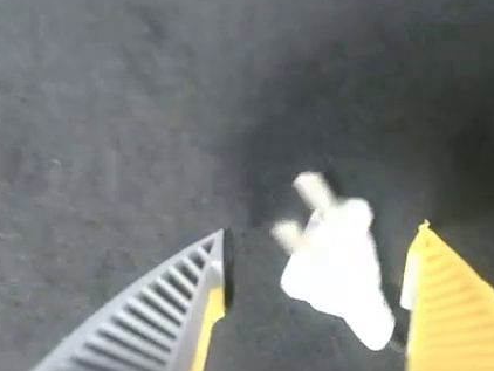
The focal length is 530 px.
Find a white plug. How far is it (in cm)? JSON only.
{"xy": [331, 272], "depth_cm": 13.3}
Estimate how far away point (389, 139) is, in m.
0.120
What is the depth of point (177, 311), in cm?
10.0
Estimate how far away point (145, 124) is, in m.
0.119
